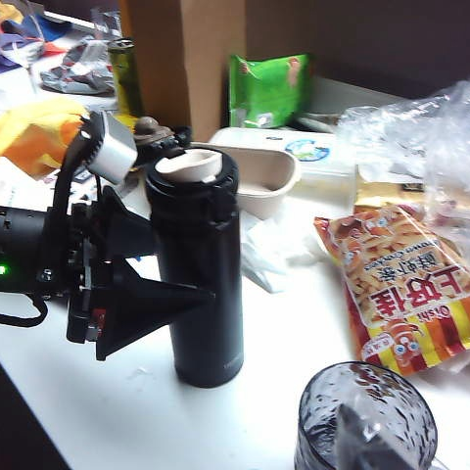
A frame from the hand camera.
Query: Assess: does a 0.6 m forward motion of the gripper leave the fingertips short of the striped snack packet? (yes/no)
Result: no
Query: Would you say the striped snack packet is to the right of my fingertips? (yes/no)
Result: yes
Query: In the image, is the striped snack packet up or down from the cup?
Result: up
Query: Are the parallel jaws to the right of the cup? (yes/no)
Result: no
Query: Does the gripper undershoot the cup with its fingertips when it advances 0.067 m in its pointing direction? (yes/no)
Result: yes
